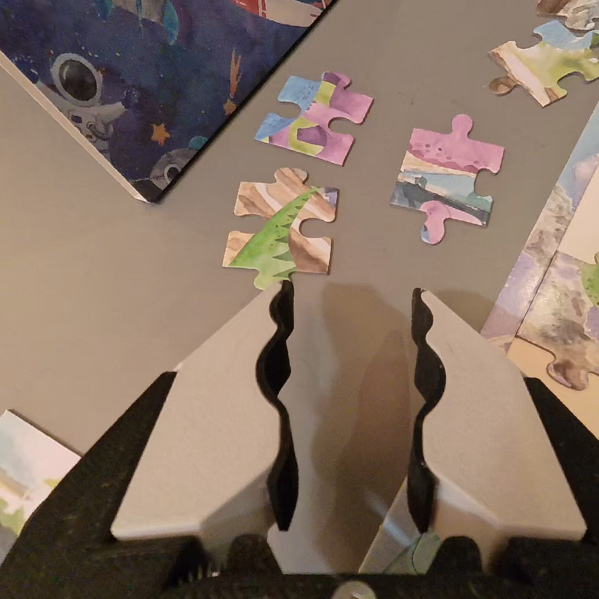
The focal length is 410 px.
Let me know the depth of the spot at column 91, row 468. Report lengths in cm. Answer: about 7.6cm
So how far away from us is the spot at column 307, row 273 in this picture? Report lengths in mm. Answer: about 181mm
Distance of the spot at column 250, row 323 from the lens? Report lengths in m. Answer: about 0.114m
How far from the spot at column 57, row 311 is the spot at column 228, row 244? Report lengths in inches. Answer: about 3.0in
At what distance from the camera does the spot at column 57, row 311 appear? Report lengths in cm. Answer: about 19.1cm
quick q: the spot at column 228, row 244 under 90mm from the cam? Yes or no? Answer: no
